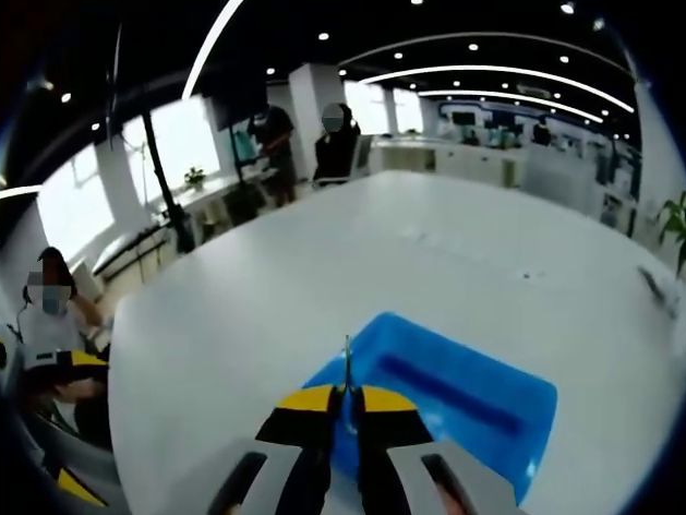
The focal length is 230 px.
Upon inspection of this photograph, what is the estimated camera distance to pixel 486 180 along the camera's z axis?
6.205 ft

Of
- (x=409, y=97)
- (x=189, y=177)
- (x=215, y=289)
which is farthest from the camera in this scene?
(x=409, y=97)

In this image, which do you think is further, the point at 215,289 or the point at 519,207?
the point at 519,207

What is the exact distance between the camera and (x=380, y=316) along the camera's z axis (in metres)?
0.19

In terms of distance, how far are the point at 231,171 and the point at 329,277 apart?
12.879 feet

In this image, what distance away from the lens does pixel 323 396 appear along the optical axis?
8.7cm

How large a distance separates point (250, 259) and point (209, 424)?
33.0 centimetres

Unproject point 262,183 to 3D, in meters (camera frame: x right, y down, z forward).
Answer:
(-0.743, -0.689, 1.979)

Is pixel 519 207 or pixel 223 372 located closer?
pixel 223 372

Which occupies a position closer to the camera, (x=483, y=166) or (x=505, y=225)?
(x=505, y=225)

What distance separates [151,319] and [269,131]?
6.714 ft

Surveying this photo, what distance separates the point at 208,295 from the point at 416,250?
0.36m

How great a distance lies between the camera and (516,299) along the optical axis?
242 millimetres

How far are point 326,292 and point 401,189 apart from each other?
0.53m

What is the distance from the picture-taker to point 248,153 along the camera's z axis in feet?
4.57

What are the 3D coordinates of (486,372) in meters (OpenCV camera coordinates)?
(0.109, 0.085, 0.134)

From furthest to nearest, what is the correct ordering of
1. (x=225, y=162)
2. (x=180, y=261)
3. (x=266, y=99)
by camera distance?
1. (x=225, y=162)
2. (x=266, y=99)
3. (x=180, y=261)

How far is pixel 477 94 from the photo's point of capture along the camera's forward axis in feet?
12.00

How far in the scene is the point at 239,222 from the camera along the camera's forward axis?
234.4cm

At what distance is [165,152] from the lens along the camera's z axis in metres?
2.53

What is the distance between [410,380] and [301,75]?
3.82 m

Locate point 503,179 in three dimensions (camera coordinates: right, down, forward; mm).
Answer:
(1602, -816, 1828)

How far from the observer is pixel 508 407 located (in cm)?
12.2
